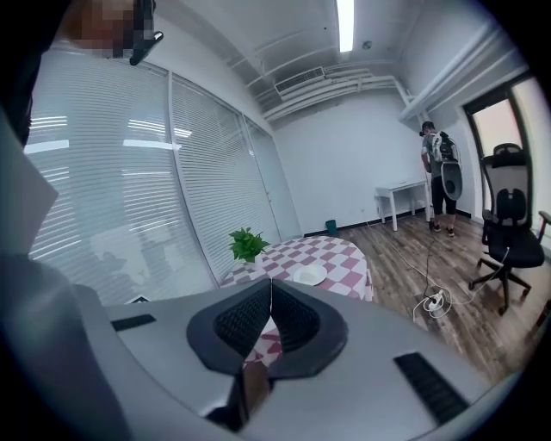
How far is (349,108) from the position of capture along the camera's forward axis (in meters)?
2.039

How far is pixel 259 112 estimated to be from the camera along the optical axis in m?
2.144

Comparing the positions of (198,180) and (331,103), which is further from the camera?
(331,103)

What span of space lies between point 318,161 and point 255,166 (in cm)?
156.8

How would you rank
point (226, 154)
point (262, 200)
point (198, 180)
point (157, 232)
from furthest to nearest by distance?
1. point (262, 200)
2. point (226, 154)
3. point (198, 180)
4. point (157, 232)

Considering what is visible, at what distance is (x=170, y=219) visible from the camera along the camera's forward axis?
1.846ft

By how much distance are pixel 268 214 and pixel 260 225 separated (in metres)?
0.249

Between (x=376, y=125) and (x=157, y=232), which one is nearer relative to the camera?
(x=157, y=232)

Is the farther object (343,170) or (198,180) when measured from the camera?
(343,170)

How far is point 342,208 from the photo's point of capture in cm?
254.4

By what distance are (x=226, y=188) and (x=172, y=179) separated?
44.7 centimetres

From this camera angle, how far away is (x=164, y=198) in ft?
1.819

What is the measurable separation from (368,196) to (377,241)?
3.412 ft

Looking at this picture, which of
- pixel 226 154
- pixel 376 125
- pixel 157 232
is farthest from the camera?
pixel 376 125

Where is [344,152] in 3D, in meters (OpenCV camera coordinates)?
(1.385, -1.298, 2.294)

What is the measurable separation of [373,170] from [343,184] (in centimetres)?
69.2

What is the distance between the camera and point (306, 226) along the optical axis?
9.408 ft

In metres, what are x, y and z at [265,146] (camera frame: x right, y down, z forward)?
(-0.180, -1.176, 2.046)

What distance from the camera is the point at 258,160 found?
1.667 m

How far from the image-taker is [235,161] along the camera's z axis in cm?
120.0

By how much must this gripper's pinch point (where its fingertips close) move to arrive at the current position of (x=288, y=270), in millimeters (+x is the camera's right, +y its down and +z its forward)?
(72, 229, 533)

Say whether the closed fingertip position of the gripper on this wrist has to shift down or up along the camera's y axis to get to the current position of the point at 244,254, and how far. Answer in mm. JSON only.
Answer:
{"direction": "down", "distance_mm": 139}

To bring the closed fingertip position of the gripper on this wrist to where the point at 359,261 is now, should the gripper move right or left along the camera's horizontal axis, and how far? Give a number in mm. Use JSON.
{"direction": "right", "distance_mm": 380}

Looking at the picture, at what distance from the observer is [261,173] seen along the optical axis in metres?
1.655

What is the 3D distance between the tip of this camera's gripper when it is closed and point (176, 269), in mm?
682

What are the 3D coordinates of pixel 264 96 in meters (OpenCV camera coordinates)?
(-0.238, -2.490, 2.116)

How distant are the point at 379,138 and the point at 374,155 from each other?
1.303 feet
